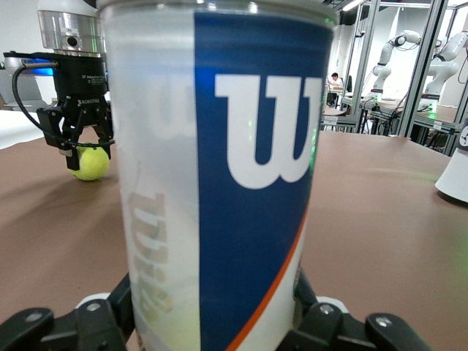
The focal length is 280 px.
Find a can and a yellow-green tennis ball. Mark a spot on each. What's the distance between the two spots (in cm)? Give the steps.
Can: at (216, 82), depth: about 6.7 cm
Yellow-green tennis ball: at (93, 159), depth: about 47.3 cm
Offset across the image: about 23.6 cm
Depth offset = 47.3 - 6.7 = 40.6 cm
Distance = sqrt(offset across the image^2 + depth offset^2) = sqrt(23.6^2 + 40.6^2) = 47.0 cm
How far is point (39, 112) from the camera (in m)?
0.41
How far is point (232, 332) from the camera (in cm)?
9.2
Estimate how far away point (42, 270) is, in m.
0.28
